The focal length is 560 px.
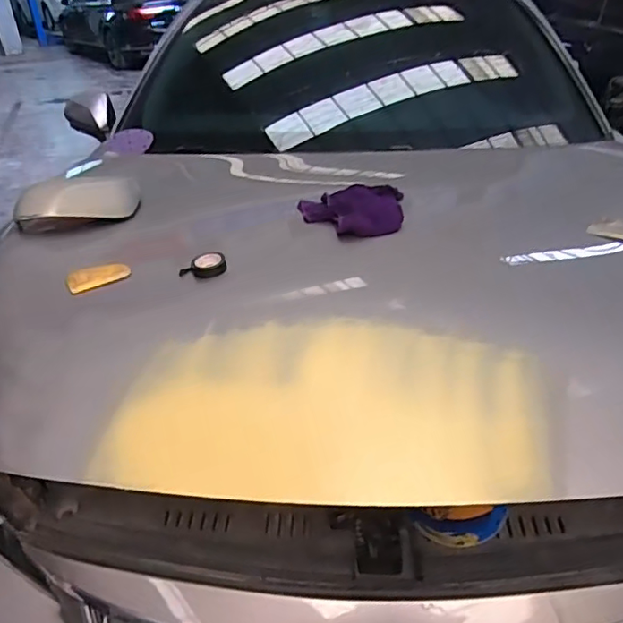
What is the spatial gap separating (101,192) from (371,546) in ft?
2.69

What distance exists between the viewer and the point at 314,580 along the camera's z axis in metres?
0.73

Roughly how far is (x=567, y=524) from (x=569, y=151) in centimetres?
125.9

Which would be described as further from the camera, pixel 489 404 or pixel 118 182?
pixel 118 182

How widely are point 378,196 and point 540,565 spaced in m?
0.63

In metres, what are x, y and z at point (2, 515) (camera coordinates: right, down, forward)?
(-0.485, 0.320, 0.875)

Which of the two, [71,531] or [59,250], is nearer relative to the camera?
[71,531]

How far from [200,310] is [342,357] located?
0.23 metres

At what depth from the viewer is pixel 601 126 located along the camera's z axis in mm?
1550

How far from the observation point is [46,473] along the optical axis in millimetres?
665

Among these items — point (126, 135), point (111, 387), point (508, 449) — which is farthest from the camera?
point (126, 135)

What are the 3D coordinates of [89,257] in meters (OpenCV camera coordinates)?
(-0.408, -0.099, 1.021)

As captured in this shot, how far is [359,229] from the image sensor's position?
0.96m

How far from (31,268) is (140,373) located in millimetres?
328

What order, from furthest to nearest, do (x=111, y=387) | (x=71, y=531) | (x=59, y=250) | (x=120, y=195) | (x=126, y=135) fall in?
(x=126, y=135)
(x=120, y=195)
(x=59, y=250)
(x=71, y=531)
(x=111, y=387)

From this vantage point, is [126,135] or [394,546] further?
[126,135]

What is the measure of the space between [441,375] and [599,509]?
1.118ft

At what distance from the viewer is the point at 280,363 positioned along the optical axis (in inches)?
29.61

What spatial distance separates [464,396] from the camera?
67.6 centimetres

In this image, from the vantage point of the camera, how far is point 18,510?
0.86m

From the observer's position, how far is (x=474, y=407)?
2.198 ft

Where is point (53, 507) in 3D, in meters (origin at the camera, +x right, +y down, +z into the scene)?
(-0.393, 0.299, 0.848)

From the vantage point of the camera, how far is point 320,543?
0.78m
